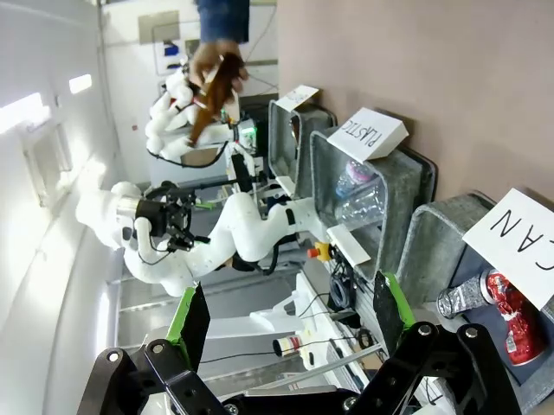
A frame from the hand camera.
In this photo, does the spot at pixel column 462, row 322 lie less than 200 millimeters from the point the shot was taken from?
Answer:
Nope.
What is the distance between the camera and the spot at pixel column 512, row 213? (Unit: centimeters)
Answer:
27.9 centimeters.
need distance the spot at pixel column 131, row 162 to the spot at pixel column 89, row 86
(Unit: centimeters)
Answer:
201.5 centimeters.
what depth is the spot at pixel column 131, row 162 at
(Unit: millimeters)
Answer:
5805 millimeters.
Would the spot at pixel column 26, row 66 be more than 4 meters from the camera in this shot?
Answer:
Nope.
